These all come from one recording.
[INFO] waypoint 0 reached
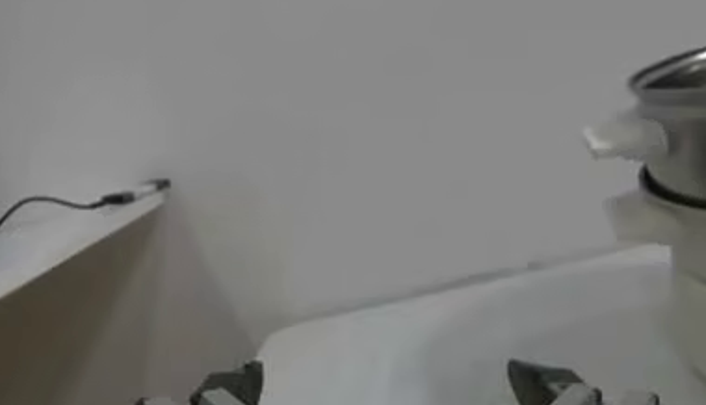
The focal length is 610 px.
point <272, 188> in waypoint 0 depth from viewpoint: 29.7 inches
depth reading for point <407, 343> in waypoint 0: 24.8 inches
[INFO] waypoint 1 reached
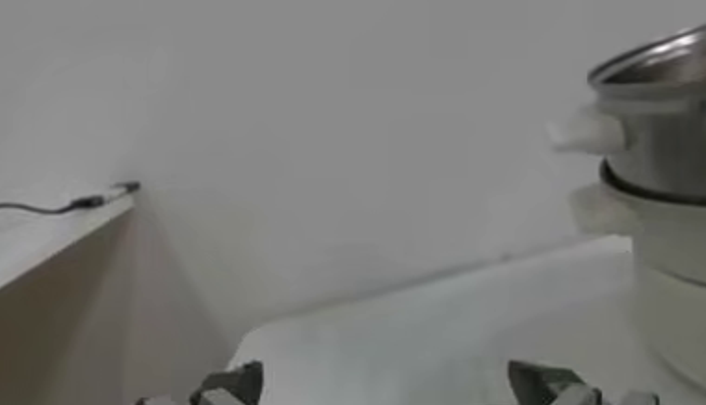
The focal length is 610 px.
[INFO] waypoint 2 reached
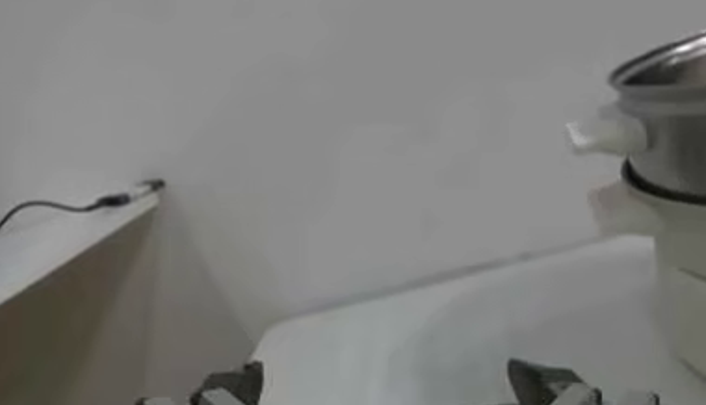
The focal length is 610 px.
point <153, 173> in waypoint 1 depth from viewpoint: 29.9 inches
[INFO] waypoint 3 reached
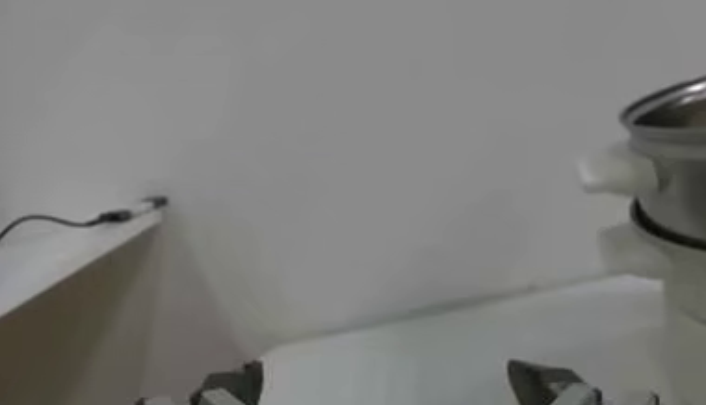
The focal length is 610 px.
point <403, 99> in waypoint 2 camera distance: 28.3 inches
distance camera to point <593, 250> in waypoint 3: 28.1 inches
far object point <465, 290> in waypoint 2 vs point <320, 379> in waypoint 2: point <465, 290> in waypoint 2
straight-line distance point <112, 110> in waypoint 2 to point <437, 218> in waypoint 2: 16.7 inches
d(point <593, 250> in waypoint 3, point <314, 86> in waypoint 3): 14.9 inches
